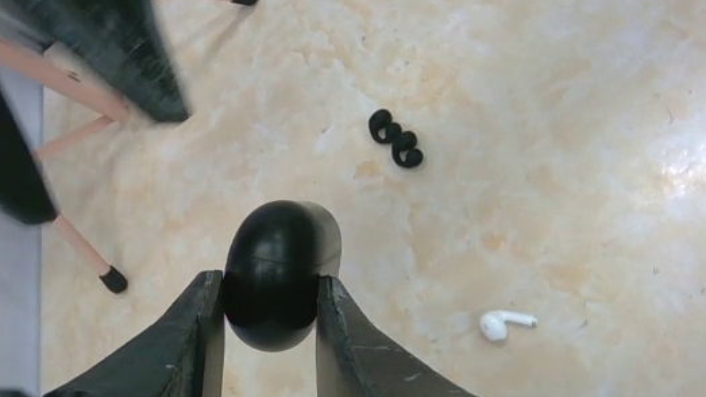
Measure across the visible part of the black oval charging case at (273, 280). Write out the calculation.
True span: about 3.9 cm
Opposite edges: (245, 342), (310, 203)
Span in the image = sqrt((310 - 245)^2 + (342 - 203)^2) = 153 px
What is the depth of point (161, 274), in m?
0.56
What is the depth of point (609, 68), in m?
0.35
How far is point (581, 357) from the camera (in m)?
0.32
